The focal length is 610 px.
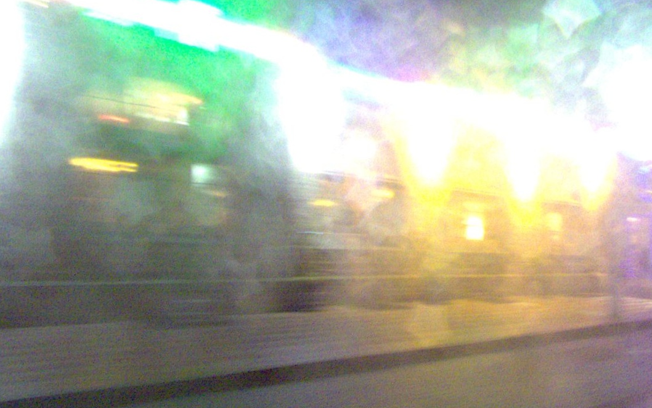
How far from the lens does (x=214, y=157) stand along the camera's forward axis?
1083cm

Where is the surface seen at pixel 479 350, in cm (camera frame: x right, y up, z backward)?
(229, -210, -890)

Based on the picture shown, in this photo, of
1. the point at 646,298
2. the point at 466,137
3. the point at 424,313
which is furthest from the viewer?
the point at 646,298

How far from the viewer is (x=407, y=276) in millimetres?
13758

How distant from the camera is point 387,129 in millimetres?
13807

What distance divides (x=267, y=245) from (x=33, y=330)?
4092 millimetres

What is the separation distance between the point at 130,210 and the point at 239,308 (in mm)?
2409

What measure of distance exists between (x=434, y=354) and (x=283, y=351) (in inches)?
88.5

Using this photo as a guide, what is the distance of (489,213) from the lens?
16.1 meters

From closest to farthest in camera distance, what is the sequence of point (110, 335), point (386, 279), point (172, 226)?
1. point (110, 335)
2. point (172, 226)
3. point (386, 279)

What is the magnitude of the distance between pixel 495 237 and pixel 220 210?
7.75 m

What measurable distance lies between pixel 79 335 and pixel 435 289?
26.5 ft

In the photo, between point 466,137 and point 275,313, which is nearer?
point 275,313

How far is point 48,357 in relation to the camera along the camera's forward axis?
670 centimetres

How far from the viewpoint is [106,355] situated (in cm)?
681

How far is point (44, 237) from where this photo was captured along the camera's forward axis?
29.0ft

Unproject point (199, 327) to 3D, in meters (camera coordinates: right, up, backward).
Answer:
(-1.88, -1.78, -9.15)

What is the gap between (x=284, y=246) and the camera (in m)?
11.3

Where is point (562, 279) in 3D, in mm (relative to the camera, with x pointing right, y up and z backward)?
(7036, -2165, -17766)

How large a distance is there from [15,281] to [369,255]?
6.99 m

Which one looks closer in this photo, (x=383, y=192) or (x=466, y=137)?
(x=383, y=192)

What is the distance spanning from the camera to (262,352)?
741 cm
